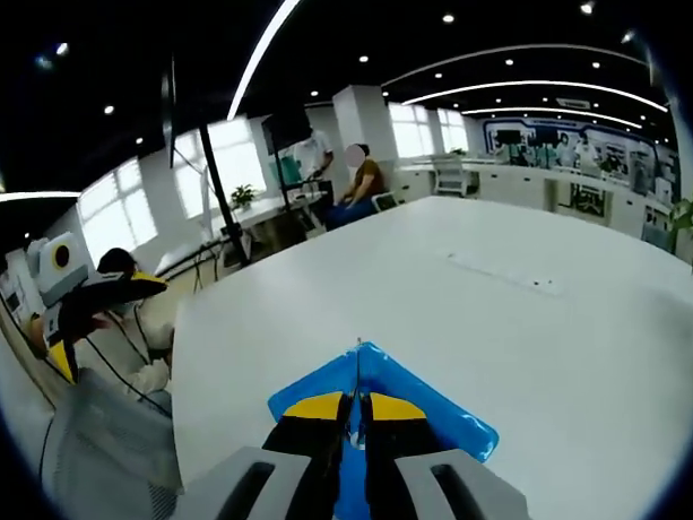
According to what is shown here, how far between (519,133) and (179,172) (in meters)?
6.500

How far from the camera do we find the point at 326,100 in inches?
157.24

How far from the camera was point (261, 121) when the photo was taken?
370.7 centimetres

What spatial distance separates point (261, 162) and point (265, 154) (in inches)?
6.61

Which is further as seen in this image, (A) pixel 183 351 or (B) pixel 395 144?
(B) pixel 395 144

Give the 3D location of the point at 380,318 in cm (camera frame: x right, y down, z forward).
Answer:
(5.1, 8.7, 34.7)

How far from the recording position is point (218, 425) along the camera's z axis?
0.206 m

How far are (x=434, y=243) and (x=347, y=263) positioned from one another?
22.2cm

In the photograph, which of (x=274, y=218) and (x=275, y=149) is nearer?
(x=275, y=149)

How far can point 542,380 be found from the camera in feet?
0.553

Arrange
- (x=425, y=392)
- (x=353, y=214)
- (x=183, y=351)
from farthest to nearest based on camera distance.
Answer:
(x=353, y=214) → (x=183, y=351) → (x=425, y=392)

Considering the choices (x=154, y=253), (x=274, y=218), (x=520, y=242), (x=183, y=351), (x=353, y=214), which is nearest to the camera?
(x=183, y=351)

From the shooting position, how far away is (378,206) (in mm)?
2152

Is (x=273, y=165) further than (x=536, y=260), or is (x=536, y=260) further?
(x=273, y=165)

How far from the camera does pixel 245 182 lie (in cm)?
383.4

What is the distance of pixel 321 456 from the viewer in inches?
1.96

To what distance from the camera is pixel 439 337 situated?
28.2 centimetres

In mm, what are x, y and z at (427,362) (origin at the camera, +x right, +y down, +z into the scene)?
(95, 119, 249)

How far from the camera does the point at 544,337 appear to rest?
0.715 feet

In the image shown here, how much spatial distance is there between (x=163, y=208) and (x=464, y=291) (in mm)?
4378

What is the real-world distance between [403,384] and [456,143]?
7.424 metres

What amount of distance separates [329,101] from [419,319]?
5076 millimetres

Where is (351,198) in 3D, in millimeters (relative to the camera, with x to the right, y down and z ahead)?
(42, -601, 2268)
